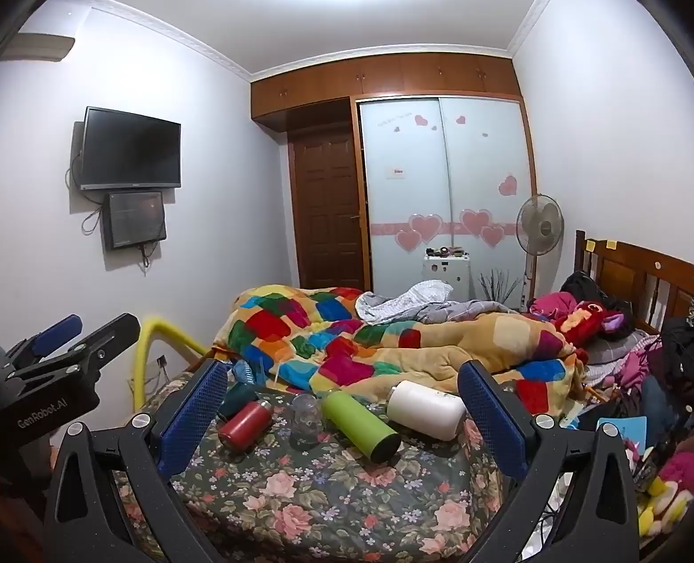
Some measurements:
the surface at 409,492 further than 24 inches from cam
no
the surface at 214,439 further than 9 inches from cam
yes
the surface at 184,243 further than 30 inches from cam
yes
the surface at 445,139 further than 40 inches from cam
yes
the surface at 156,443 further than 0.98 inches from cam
yes
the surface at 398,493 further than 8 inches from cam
yes
